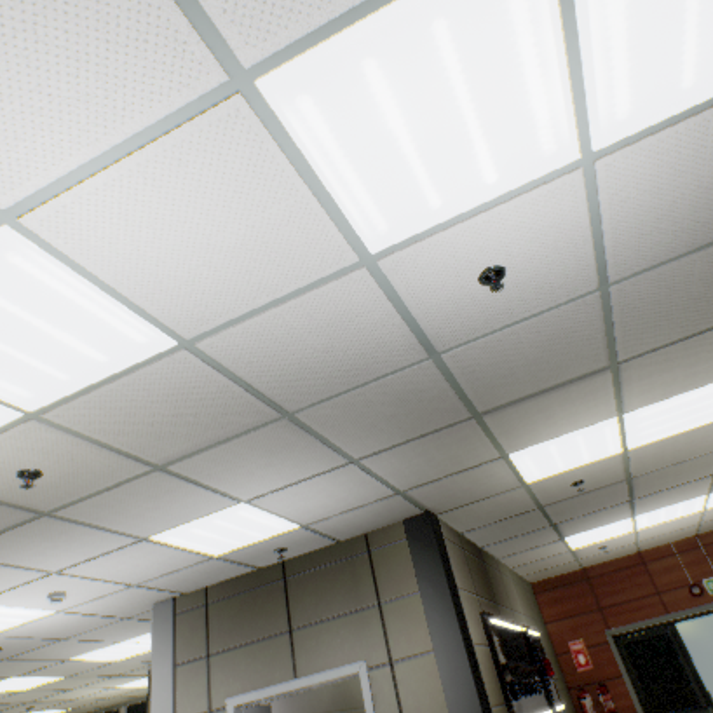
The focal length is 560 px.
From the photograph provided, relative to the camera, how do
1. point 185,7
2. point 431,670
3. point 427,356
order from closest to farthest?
point 185,7
point 427,356
point 431,670

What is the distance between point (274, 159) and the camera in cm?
195

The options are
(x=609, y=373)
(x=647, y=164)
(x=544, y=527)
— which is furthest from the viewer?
(x=544, y=527)

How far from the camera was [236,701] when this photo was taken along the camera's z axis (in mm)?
5752

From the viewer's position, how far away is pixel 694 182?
97.2 inches

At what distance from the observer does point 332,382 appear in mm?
3320

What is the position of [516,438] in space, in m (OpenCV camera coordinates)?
(1.31, 0.65, 4.63)

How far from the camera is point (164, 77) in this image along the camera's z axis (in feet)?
5.35

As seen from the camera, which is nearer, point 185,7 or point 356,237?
point 185,7

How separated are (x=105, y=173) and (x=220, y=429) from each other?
1985 millimetres

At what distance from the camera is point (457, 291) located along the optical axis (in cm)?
282

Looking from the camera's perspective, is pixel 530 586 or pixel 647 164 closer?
pixel 647 164

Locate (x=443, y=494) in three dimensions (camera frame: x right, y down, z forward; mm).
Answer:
(832, 1291, 5449)

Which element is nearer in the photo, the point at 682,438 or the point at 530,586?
the point at 682,438

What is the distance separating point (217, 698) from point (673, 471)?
544 cm

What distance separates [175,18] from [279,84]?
353mm

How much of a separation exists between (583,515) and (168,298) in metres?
6.47

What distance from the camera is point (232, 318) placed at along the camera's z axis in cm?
265

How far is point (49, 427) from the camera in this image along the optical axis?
3.14 meters

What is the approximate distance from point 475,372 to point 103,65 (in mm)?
2652

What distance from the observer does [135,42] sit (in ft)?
5.03

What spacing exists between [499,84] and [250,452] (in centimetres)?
284

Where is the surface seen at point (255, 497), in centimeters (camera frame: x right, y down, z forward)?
(-82, 112, 462)
